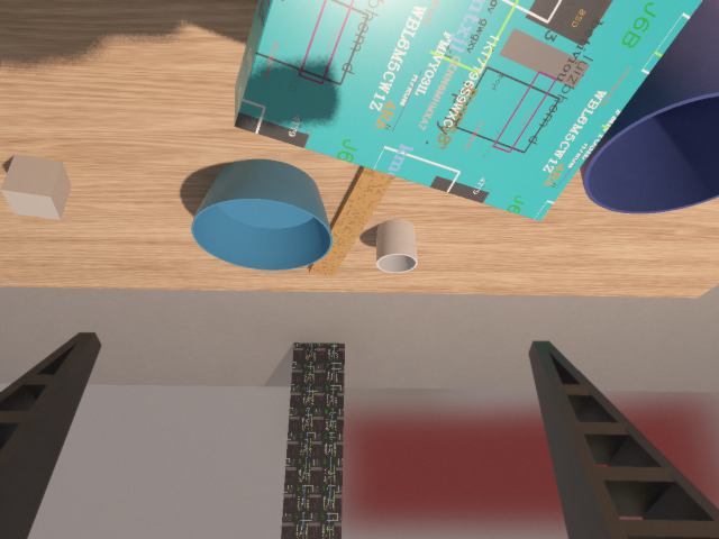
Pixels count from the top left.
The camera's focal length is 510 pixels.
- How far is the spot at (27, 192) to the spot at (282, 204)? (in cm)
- approximately 17 centimeters
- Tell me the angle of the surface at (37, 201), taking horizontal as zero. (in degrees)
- approximately 0 degrees
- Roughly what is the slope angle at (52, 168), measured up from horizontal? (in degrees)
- approximately 90 degrees
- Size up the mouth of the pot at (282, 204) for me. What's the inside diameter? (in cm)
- approximately 10 centimeters
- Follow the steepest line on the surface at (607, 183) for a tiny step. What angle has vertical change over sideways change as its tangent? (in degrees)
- approximately 89 degrees
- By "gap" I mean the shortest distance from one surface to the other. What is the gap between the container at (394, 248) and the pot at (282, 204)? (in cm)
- approximately 5 centimeters
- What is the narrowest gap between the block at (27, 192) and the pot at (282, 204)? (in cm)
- approximately 10 centimeters
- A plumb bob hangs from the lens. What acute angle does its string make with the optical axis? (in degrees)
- approximately 63 degrees
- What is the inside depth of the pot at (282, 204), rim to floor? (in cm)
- approximately 3 centimeters
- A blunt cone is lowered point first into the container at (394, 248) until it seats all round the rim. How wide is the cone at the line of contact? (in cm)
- approximately 3 centimeters
